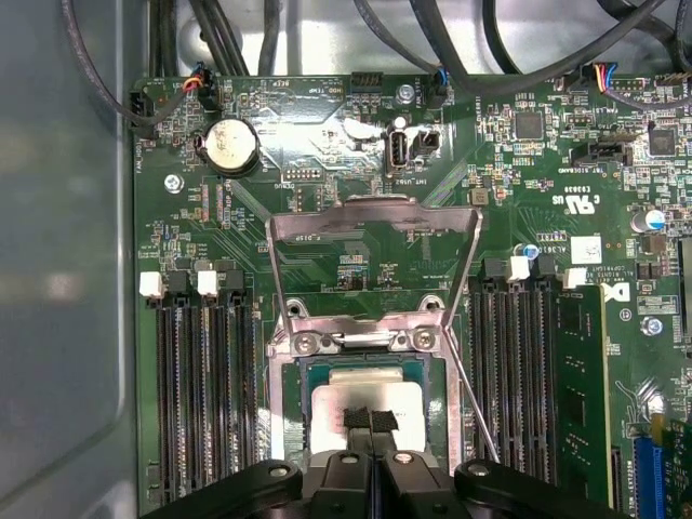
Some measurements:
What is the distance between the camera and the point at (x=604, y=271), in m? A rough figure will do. Roughly 0.18 m
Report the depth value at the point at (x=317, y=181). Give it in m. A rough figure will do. Roughly 0.18 m
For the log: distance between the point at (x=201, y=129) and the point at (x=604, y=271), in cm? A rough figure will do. Roughly 18 cm
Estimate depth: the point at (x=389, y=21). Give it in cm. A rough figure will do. Roughly 19 cm
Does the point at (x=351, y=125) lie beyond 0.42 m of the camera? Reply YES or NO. NO
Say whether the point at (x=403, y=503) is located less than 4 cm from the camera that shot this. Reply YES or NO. NO
